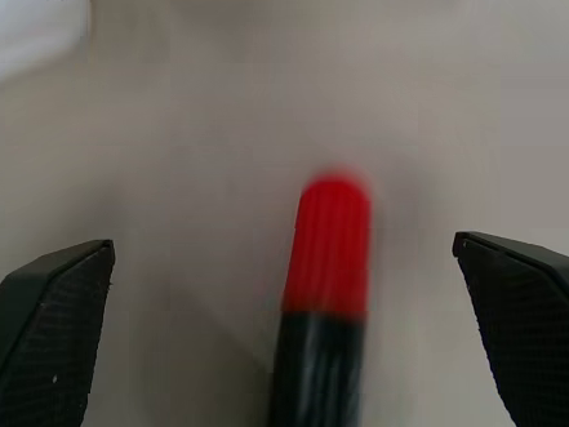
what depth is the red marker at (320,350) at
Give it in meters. approx. 0.099 m
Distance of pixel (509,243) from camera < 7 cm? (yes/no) no
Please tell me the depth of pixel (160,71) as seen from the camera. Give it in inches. approx. 4.7 in
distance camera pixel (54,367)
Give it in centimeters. approx. 6.9 cm
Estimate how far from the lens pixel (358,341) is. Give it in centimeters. approx. 10.3 cm
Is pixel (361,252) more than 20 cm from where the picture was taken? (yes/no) no
